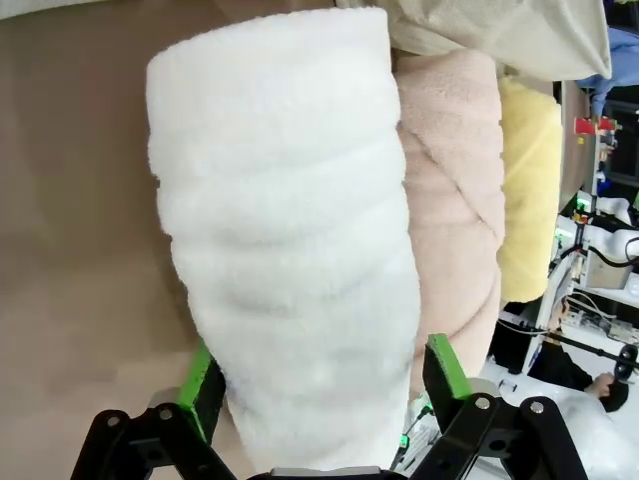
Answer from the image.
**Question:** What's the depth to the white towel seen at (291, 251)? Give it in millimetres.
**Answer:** around 87 millimetres

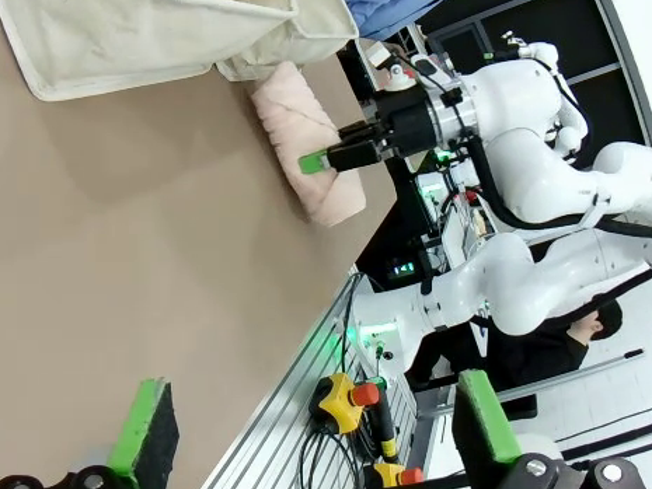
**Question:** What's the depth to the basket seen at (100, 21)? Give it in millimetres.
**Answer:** around 298 millimetres

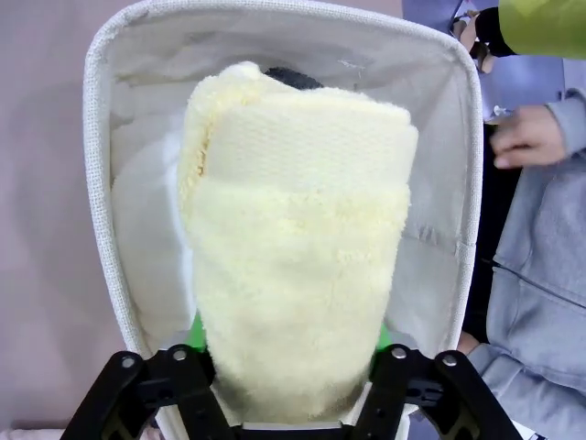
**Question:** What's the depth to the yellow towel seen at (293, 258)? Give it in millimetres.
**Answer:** around 86 millimetres

